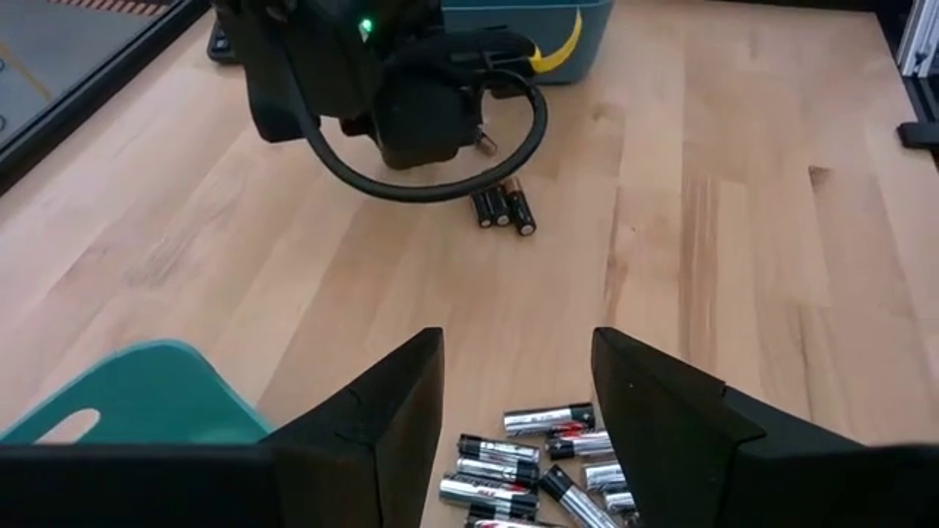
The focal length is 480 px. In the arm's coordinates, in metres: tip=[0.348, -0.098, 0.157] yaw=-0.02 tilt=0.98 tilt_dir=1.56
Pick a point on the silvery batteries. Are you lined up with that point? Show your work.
Silvery batteries: at (531, 473)
Going straight down, the gripper lands at: (497, 491)
Gap right in the picture: about 0.018 m
Gap up in the picture: about 0.009 m
Picture right, in the arm's axes = (cos(yaw), sin(yaw)) = (cos(-0.02), sin(-0.02)) = (1.000, -0.020)
Picture up, in the arm's axes = (-sin(yaw), cos(yaw)) = (0.020, 1.000)
Move = gap right * picture right + gap up * picture up = 0.018 * (1.000, -0.020) + 0.009 * (0.020, 1.000) = (0.018, 0.009) m
Target = tip + move = (0.348, -0.098) + (0.018, 0.009) = (0.366, -0.089) m
Length of the move = sqrt(0.018^2 + 0.009^2) = 0.02012 m
Lined up (within 0.02 m)? 0.02012 >= 0.02, so no
